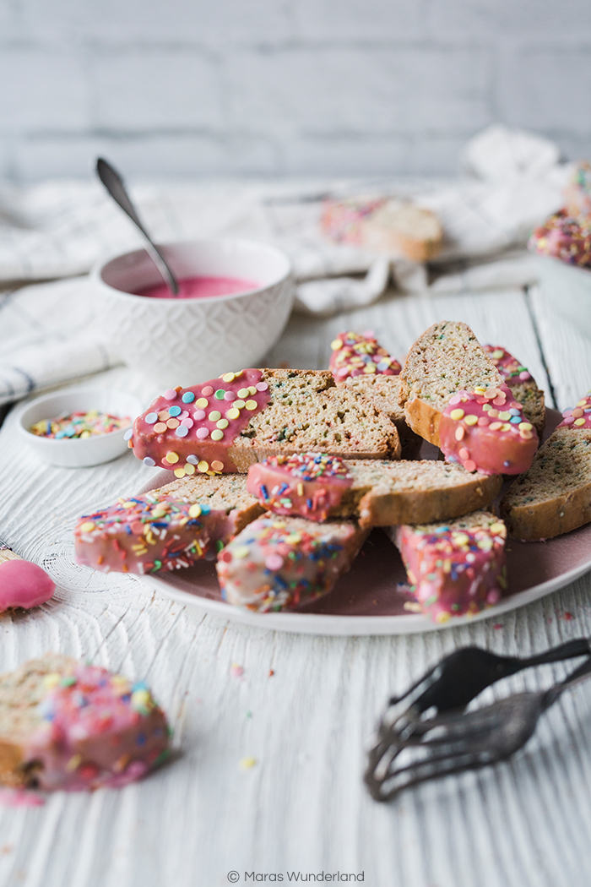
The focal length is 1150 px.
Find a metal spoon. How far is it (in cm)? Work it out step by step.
Pixel: (130, 210)
Opposite edges: (99, 159), (178, 291)
Size in the image = √((178 - 99)² + (291 - 159)²) = 154 px
Actual size ≈ 8.1 cm
Depth = focal length × actual size / size in the image = 1150 × 8.1 / 154 = 60.5 cm
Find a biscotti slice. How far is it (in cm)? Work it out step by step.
Pixel: (260, 422)
Opposite edges: (132, 432), (387, 417)
Size in the image = √((387 - 132)² + (432 - 417)²) = 255 px
Actual size ≈ 10.0 cm
Depth = focal length × actual size / size in the image = 1150 × 10.0 / 255 = 45.1 cm
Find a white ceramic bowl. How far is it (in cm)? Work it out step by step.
Pixel: (196, 321)
Opposite edges: (102, 321), (293, 295)
Size in the image = √((293 - 102)² + (321 - 295)²) = 193 px
Actual size ≈ 9.4 cm
Depth = focal length × actual size / size in the image = 1150 × 9.4 / 193 = 56.0 cm
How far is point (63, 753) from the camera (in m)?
0.34
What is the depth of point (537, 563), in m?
0.41
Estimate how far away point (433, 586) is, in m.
0.38
